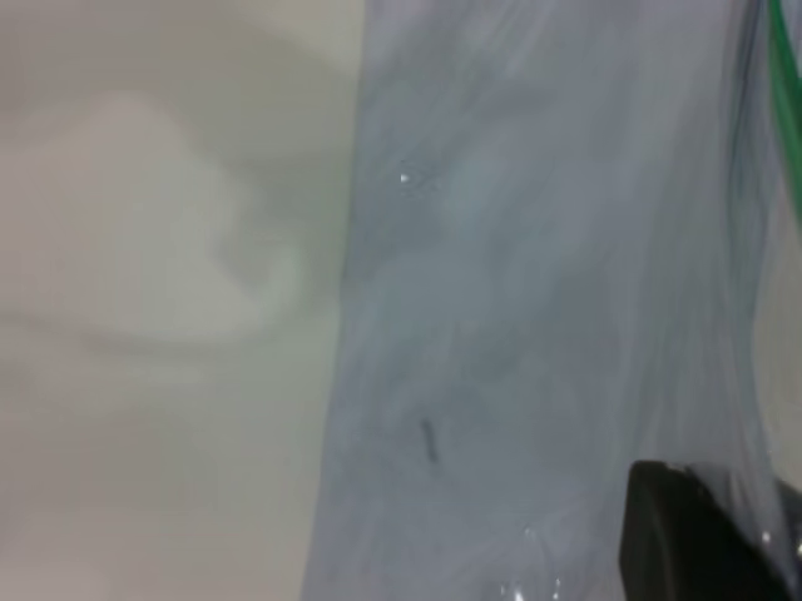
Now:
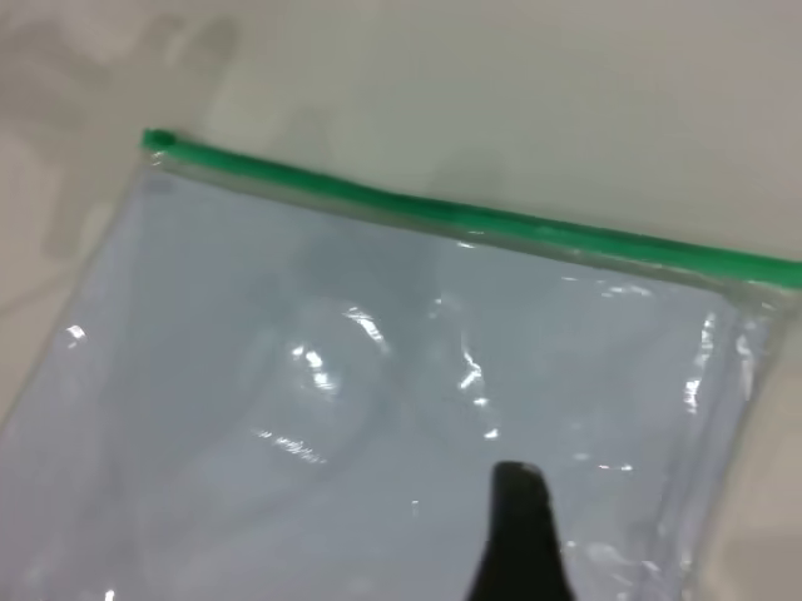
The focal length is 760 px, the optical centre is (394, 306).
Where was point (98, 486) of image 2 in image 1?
[136, 412]
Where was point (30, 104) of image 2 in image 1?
out of view
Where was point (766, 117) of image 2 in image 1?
out of view
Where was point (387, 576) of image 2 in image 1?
out of view
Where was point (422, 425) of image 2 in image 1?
[539, 507]
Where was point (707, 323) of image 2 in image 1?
out of view
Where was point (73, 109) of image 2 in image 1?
out of view
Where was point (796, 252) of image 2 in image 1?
out of view
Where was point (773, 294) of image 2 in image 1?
out of view
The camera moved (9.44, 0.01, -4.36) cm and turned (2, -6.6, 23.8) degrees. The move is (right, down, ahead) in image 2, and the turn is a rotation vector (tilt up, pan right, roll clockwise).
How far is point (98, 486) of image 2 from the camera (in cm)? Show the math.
Match in image 1: (136, 412)
Lens distortion: small
With the camera's turn undone = (136, 412) rotated by (-2, 6.6, -23.8) degrees = (294, 511)
Disparity in x = 294 − 98 = 196 px
Pixels from centre = 294 − 394 = -100 px
Depth = (focal length × move right − pixels from centre × move ahead) ÷ disparity = (760 × 9.44 − (-100) × (-4.36)) ÷ 196 = (7174.4 − 436) ÷ 196 = 6738.4 ÷ 196 = 34.4 cm
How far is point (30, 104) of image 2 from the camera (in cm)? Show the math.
Match in image 1: out of view, so can't triangulate
Depth by eye ≈ 45.4 cm
